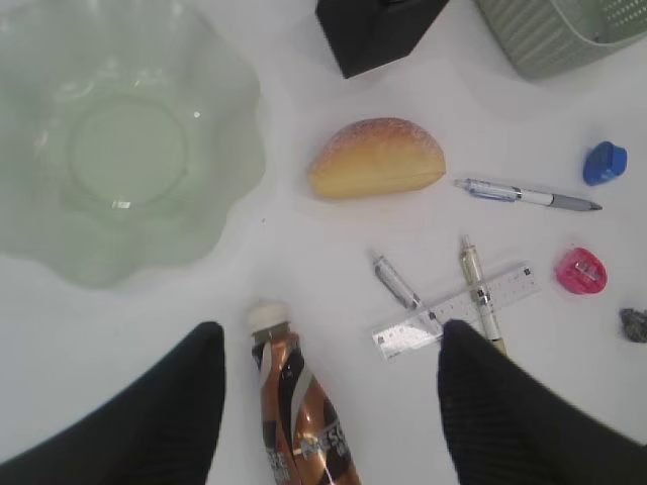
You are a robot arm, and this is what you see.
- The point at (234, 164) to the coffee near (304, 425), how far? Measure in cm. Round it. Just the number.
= 21
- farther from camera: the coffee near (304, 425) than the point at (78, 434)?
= yes
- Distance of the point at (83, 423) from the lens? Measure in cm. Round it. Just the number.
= 8
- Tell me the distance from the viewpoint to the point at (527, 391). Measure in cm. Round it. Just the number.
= 9
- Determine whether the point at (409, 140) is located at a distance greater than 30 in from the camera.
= no
